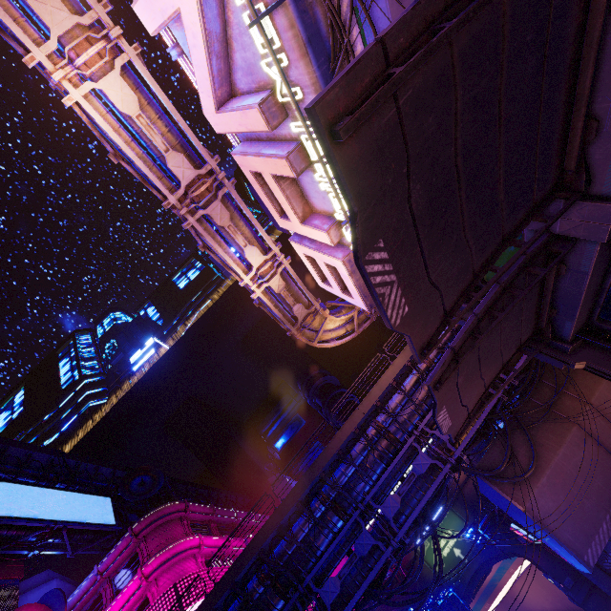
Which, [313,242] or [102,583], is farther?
[102,583]

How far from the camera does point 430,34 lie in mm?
2529

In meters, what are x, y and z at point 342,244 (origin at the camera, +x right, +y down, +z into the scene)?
(1.37, -2.25, 11.35)

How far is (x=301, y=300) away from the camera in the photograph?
19016 mm

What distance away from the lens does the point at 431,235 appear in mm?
3742

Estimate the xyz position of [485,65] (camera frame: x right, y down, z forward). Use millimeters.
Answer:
(1866, -2490, 3168)

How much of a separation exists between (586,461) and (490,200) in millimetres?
20889

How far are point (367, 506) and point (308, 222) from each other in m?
15.7

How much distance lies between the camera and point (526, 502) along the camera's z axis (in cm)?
1639

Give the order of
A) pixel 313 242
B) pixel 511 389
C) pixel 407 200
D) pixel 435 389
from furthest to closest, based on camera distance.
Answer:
1. pixel 511 389
2. pixel 313 242
3. pixel 435 389
4. pixel 407 200

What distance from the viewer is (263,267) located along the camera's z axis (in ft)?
51.7

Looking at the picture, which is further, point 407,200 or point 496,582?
point 496,582

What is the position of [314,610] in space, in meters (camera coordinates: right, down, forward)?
(0.46, 15.53, 15.55)

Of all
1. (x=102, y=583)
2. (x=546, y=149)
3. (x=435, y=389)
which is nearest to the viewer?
(x=546, y=149)

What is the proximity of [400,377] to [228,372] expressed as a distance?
6204 centimetres

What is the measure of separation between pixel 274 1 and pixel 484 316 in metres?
7.01

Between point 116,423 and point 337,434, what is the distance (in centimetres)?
6902

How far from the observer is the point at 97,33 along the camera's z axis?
9.37 m

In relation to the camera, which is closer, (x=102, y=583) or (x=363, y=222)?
(x=363, y=222)

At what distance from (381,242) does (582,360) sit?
911 cm

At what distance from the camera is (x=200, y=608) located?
51.4 ft

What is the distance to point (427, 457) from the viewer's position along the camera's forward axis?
16672 millimetres

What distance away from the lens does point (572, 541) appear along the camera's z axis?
16359mm
